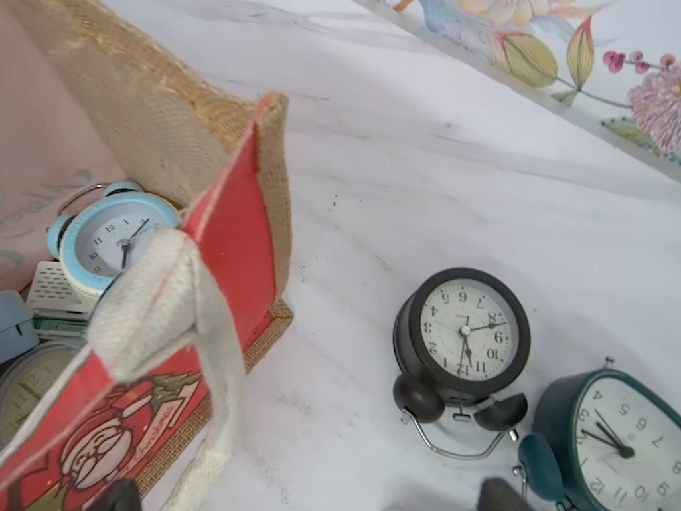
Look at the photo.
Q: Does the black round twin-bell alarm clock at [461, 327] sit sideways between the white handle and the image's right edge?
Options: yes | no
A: yes
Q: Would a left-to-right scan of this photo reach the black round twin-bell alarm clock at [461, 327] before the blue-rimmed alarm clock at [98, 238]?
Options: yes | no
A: no
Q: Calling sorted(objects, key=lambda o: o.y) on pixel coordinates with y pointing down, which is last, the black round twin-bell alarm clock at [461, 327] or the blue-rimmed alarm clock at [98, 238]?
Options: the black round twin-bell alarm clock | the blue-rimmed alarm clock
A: the black round twin-bell alarm clock
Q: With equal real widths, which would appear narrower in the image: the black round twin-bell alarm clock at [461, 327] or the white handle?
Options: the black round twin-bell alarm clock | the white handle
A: the black round twin-bell alarm clock
